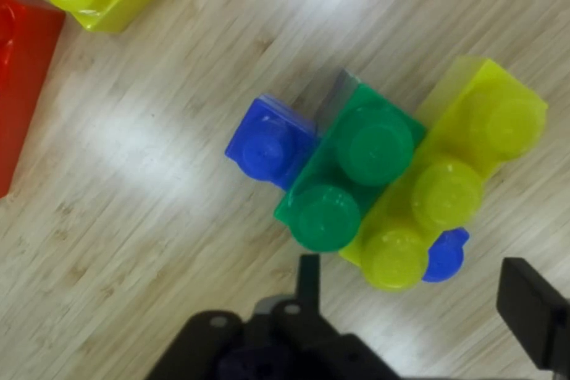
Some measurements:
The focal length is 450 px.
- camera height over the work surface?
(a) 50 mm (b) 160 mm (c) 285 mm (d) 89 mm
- (c)
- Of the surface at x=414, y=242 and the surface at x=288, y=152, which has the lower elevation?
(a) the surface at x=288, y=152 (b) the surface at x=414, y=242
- (a)
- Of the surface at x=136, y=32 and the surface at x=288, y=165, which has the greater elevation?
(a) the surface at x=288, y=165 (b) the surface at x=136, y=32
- (a)
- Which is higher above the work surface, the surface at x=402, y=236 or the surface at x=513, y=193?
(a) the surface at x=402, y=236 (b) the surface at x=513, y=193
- (a)
